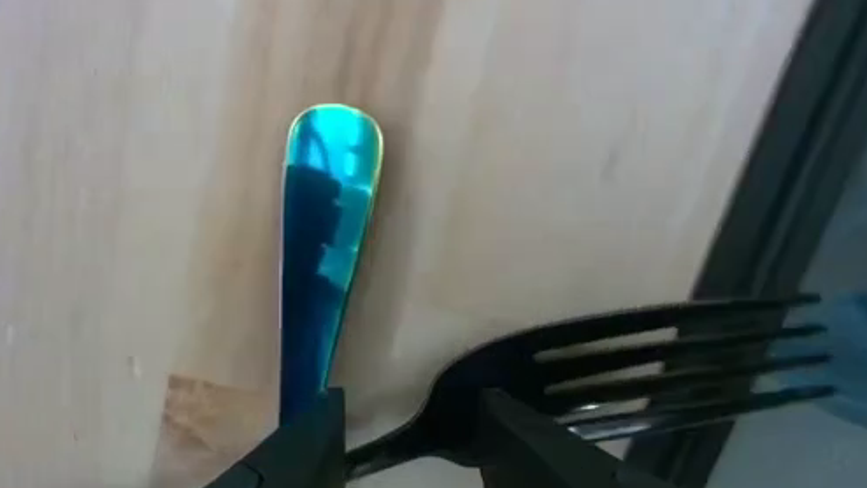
Prompt: From fingertips to the blue-handled utensil at (x=334, y=143), what's the distance in inches? Number only.
Response: 2.0

Prompt: Under 1 inch from my fingertips to the dark fork at (x=713, y=357)? (Y/N)
Response: N

